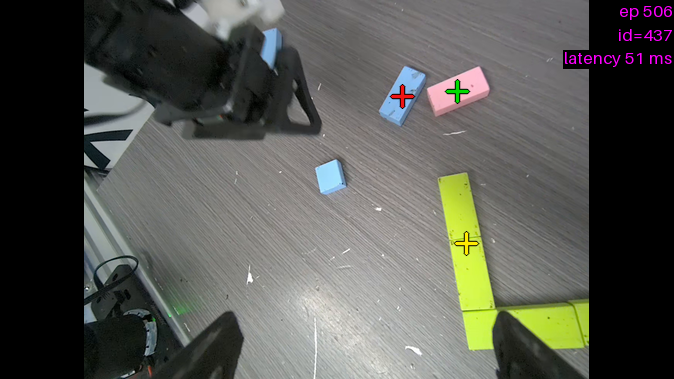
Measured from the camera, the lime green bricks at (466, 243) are 9.8 inches away.
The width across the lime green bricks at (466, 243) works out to 1.2 inches.
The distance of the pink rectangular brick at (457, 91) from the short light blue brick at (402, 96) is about 2.4 inches.
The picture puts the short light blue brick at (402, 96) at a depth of 11.9 inches.
